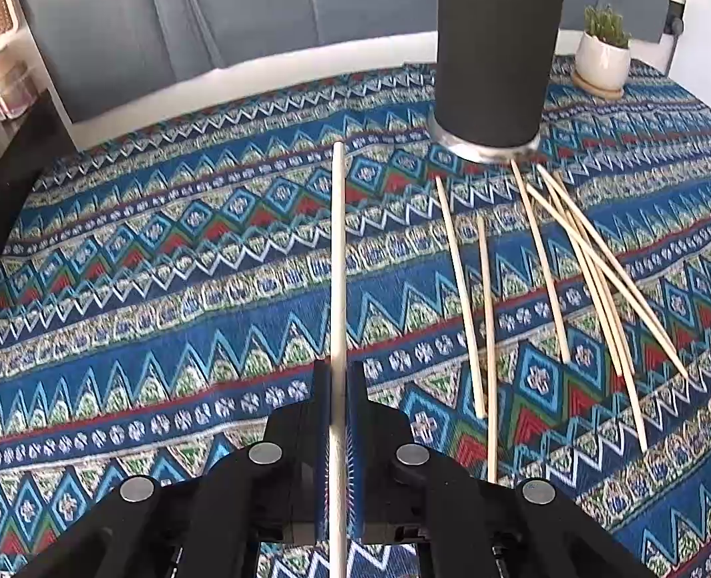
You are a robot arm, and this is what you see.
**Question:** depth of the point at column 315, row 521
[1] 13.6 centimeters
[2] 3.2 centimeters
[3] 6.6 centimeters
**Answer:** 3

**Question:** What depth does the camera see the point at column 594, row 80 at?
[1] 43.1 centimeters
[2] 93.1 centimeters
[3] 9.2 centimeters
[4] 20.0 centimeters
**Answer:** 1

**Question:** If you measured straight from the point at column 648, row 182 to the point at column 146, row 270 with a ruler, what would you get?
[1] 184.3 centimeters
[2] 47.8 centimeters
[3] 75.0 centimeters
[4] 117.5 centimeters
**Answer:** 2

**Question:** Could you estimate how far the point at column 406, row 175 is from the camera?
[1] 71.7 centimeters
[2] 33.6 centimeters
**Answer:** 2

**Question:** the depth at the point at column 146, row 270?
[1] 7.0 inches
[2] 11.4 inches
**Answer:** 2

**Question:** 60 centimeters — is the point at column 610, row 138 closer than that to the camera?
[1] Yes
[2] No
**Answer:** 1

